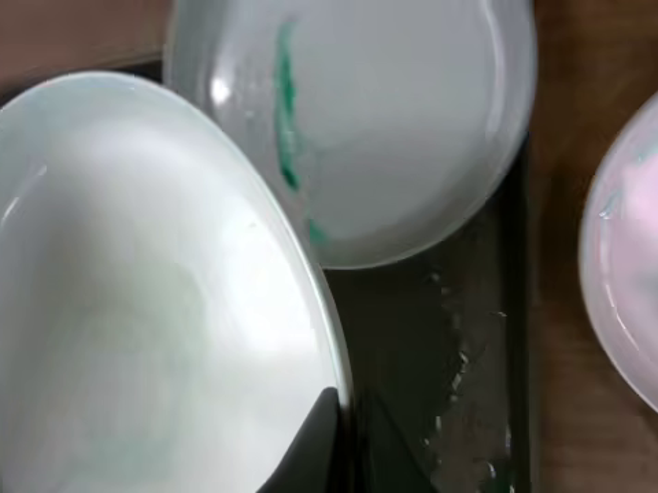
Question: How far would I have to move to get from the white plate near (122, 303) to the spot at pixel (420, 193) in a straight line? Measure in metres. Number only.
Answer: 0.148

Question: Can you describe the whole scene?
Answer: Seen from above, a large white dish fills the left side, with the gripper's dark jaws at its rim, and a pale dish with a green smear sits at the top. Below them is a dark tray with shiny wet-looking spots, resting on a brown wooden surface. At the right edge, another pale dish with something pink in it is partly in view.

Question: Give me the depth of the dark tray near (457, 341). Measure in metres. Number only.
Answer: 0.232

Question: Distance to the spot at pixel (420, 193) exceeds distance to the spot at pixel (55, 197) by how much? Measure in metres. Number only.
Answer: 0.085

Question: If I'm looking through this camera, how far away is the spot at pixel (435, 67)? Measure in metres. Number only.
Answer: 0.215

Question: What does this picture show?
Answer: A gripper's dark jaws are at the rim of a white dish, with another pale dish and a dark tray beneath, on a brown wooden surface.

